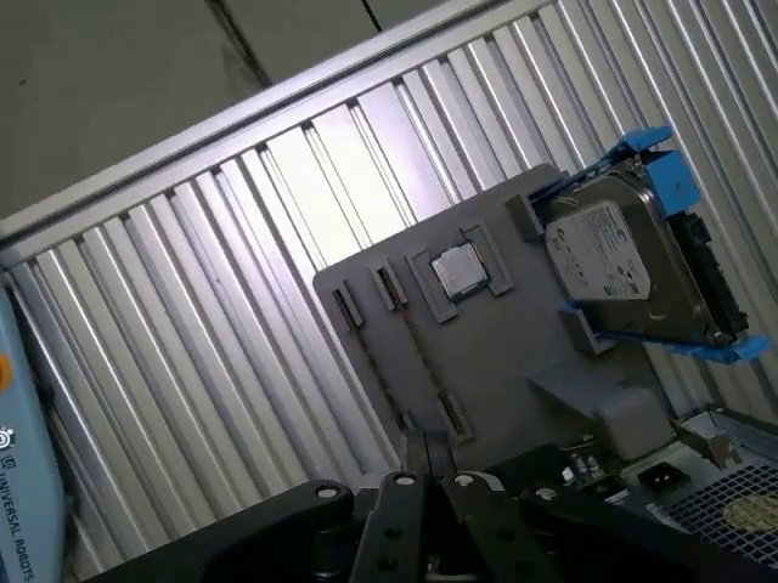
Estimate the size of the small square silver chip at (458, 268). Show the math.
Real size ≈ 3.4 cm
Edge pixels: (449, 249), (470, 290)
Apparent size = sqrt((470 - 449)^2 + (290 - 249)^2) = 46 px
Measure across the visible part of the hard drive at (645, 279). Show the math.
Real size ≈ 9.9 cm
Edge pixels: (594, 178), (677, 342)
Apparent size = sqrt((677 - 594)^2 + (342 - 178)^2) = 184 px
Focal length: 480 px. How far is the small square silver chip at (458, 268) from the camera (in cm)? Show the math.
Depth = focal length * real size / apparent size = 480 * 3.4 / 46 = 35.5 cm
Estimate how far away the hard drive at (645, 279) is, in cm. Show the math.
Depth = focal length * real size / apparent size = 480 * 9.9 / 184 = 25.8 cm
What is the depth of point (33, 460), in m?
0.341
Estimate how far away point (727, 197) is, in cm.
37.9
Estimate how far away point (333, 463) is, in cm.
37.4
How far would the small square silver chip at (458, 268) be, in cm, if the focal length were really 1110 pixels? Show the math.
Depth = focal length * real size / apparent size = 1110 * 3.4 / 46 = 82.0 cm
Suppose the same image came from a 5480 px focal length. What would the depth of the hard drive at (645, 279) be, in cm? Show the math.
Depth = focal length * real size / apparent size = 5480 * 9.9 / 184 = 294.8 cm
